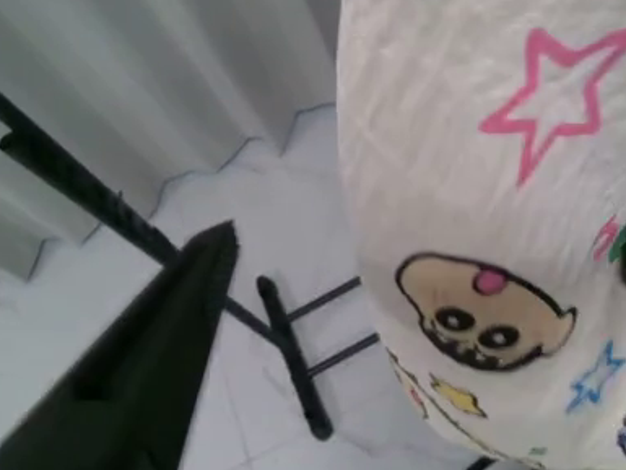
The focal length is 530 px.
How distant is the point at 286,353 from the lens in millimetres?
1142

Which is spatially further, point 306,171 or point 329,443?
point 306,171

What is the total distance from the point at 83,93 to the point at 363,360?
2.848 feet

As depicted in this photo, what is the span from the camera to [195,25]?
1.174 meters

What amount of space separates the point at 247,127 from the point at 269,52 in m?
0.213

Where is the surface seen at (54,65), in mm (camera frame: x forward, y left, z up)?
(1211, 541, 358)

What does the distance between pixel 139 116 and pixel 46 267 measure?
1.712ft

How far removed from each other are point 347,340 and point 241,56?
2.324 ft

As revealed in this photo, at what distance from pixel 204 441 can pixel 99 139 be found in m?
0.754

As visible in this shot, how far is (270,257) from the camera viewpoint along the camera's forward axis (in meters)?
1.331

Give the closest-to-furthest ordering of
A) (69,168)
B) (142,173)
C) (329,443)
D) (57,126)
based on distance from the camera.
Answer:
1. (69,168)
2. (329,443)
3. (57,126)
4. (142,173)

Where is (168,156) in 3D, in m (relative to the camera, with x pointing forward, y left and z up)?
(1.485, 0.379, 0.207)

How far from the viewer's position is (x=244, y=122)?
1436 millimetres

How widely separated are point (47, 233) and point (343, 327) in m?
0.896

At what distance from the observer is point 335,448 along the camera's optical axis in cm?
104.9

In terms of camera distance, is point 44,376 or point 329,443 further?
point 44,376

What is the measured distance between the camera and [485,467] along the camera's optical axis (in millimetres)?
922

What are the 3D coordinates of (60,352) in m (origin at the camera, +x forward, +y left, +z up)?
(1.394, 0.617, -0.293)

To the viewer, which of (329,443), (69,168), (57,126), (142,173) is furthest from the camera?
(142,173)

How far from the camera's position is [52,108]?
1251 millimetres

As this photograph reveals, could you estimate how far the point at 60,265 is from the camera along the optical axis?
1535mm

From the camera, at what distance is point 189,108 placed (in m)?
1.360

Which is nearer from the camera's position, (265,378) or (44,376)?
(265,378)
